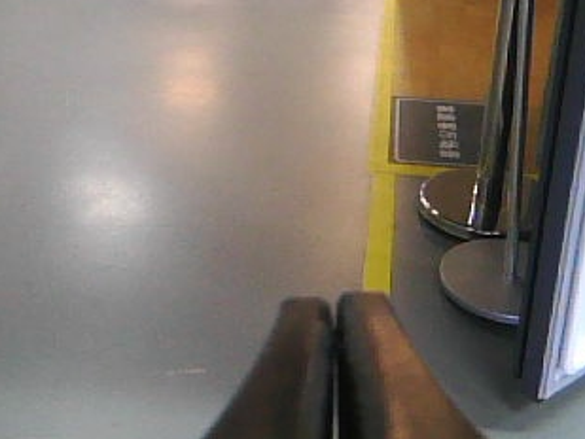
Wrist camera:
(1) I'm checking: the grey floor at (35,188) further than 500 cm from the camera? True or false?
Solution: False
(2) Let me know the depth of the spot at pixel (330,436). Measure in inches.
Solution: 3.8 in
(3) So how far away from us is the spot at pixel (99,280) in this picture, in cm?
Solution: 180.7 cm
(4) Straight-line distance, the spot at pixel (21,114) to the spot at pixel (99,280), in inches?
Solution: 34.2 in
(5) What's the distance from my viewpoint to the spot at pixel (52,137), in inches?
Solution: 93.5 in
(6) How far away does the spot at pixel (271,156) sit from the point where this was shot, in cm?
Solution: 228.8 cm
